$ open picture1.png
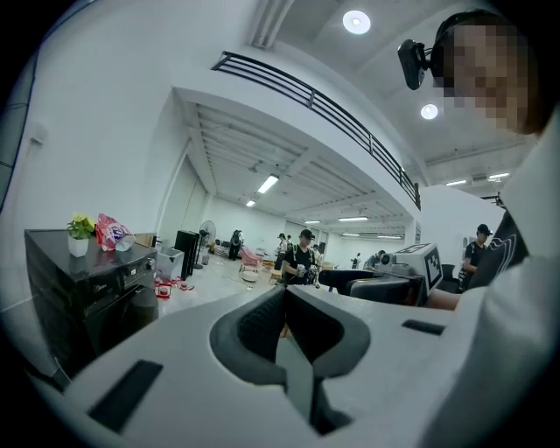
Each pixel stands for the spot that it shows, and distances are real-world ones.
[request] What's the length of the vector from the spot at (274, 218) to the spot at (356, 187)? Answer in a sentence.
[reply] It comes to 4.05 meters.
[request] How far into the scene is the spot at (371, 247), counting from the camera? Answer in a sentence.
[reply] I'd estimate 5.57 meters.
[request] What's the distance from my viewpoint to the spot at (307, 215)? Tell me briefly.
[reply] Roughly 5.59 meters.
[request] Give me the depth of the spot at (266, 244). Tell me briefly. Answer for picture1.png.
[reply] 5.97 meters.
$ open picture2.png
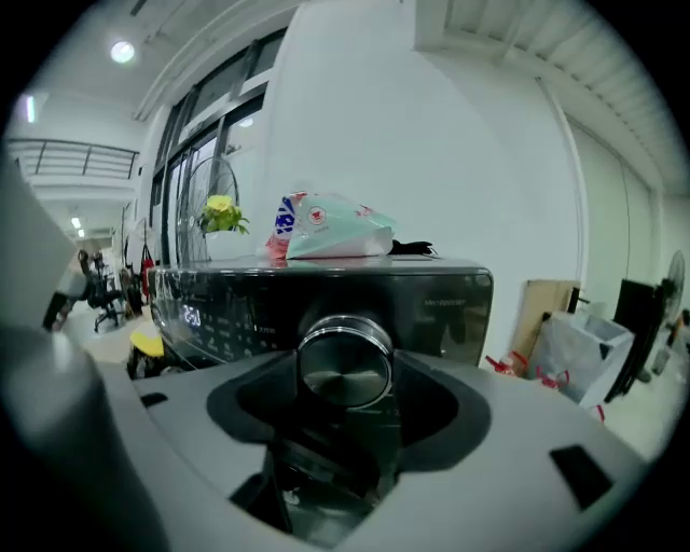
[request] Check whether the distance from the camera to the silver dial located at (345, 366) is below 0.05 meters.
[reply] No
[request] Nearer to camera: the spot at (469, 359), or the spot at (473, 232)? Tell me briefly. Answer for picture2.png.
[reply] Looks like the spot at (469, 359).
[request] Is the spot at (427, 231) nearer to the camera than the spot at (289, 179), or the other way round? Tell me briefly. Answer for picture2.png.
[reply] Should be the spot at (427, 231).
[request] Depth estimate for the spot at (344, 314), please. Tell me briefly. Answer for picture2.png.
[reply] Depth: 0.11 meters.
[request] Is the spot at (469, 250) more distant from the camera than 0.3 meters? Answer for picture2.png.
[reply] Yes
